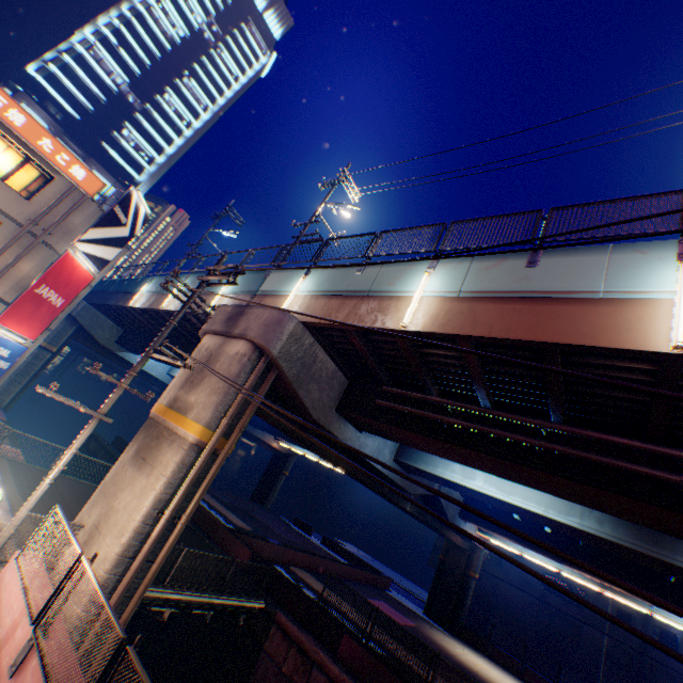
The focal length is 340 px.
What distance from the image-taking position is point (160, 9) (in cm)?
4228

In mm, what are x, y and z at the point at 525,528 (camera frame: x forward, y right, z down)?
(21344, 11506, 11706)

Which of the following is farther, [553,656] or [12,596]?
[553,656]

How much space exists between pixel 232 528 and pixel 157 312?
1342 centimetres

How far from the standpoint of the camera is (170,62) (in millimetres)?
43656

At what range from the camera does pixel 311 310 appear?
37.1 ft

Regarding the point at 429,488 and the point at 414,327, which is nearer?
the point at 429,488

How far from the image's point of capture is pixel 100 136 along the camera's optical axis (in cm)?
3903

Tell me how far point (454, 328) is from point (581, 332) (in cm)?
242

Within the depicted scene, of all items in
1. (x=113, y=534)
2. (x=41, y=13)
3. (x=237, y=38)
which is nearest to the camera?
(x=113, y=534)

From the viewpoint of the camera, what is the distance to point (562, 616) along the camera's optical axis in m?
33.3

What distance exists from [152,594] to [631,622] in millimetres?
43676

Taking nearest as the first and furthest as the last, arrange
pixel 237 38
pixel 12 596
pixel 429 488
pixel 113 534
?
1. pixel 429 488
2. pixel 12 596
3. pixel 113 534
4. pixel 237 38

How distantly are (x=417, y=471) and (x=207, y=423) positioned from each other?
1076cm

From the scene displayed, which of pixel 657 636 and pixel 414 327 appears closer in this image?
pixel 414 327

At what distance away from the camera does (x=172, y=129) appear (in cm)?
4459

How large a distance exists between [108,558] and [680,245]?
46.0 ft

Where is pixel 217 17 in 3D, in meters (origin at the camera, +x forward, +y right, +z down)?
(47.50, -17.29, -45.05)

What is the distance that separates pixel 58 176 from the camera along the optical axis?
15.5 meters

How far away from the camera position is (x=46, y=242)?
15398 mm

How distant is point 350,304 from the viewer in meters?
10.4

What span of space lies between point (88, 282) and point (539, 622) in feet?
158

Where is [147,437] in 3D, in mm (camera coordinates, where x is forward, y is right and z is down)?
(10555, -5986, 2952)
